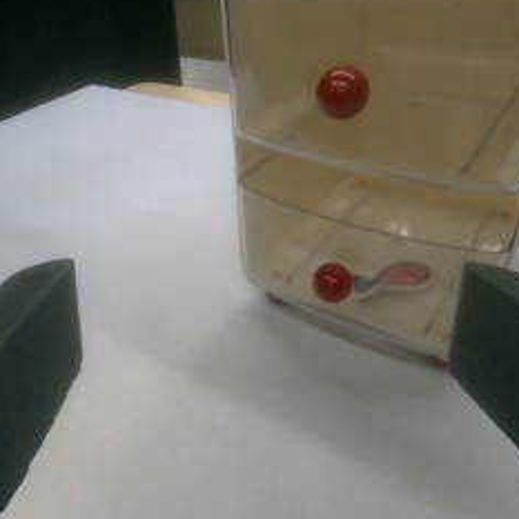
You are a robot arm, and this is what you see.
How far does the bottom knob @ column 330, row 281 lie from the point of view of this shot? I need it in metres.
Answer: about 0.201 metres
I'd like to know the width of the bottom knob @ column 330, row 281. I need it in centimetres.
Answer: about 1.6 centimetres
